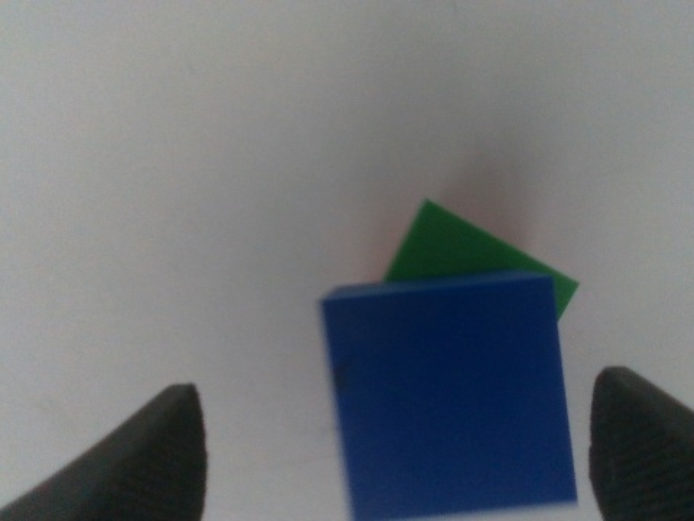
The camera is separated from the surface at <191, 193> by eleven inches.
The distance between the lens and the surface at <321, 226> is eleven inches.
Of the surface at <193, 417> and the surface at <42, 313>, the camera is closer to the surface at <193, 417>.
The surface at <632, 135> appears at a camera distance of eleven inches.
